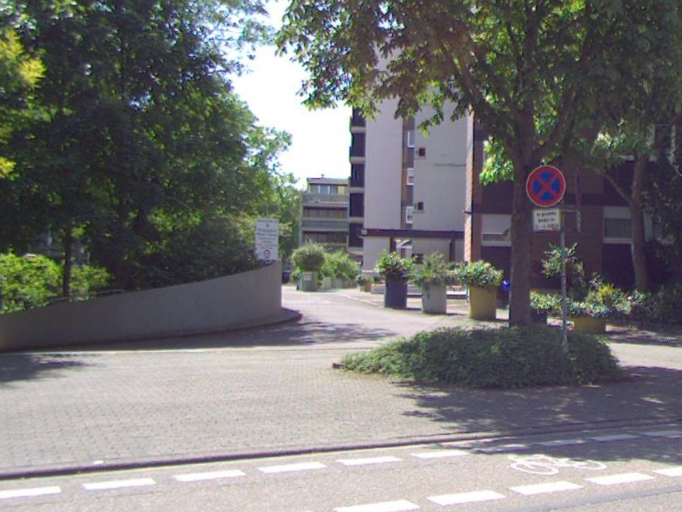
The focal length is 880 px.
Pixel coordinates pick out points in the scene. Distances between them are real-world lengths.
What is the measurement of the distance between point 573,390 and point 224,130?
16.7 metres

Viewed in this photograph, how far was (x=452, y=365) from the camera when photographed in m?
12.3

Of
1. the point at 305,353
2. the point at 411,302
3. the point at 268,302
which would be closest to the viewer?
the point at 305,353

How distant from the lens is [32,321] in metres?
23.7

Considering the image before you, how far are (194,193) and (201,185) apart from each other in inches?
11.7

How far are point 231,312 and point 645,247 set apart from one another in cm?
1407

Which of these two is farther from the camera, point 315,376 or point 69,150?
point 69,150

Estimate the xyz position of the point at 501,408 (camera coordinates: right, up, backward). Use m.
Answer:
(1.85, -1.68, -9.91)

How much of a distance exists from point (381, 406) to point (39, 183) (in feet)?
59.9

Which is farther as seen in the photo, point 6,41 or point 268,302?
point 268,302

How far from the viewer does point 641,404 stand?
10.2 meters

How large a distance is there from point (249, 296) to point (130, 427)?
16.9 meters

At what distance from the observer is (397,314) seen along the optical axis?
25.8m

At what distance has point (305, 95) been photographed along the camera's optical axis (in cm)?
1455

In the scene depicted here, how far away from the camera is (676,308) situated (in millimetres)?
22971

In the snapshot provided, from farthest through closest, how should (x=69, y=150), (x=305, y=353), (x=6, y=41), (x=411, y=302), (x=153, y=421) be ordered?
1. (x=411, y=302)
2. (x=69, y=150)
3. (x=6, y=41)
4. (x=305, y=353)
5. (x=153, y=421)

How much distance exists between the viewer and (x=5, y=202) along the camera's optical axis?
2191cm

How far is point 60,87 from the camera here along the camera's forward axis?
24188 millimetres

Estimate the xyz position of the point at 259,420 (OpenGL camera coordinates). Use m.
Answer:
(-0.80, -1.62, -9.13)

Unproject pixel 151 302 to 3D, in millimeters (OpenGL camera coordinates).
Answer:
(-4770, -1158, -23728)

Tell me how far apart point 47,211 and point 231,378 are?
11184mm

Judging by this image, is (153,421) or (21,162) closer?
(153,421)

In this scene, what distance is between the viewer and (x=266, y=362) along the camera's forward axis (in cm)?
1401
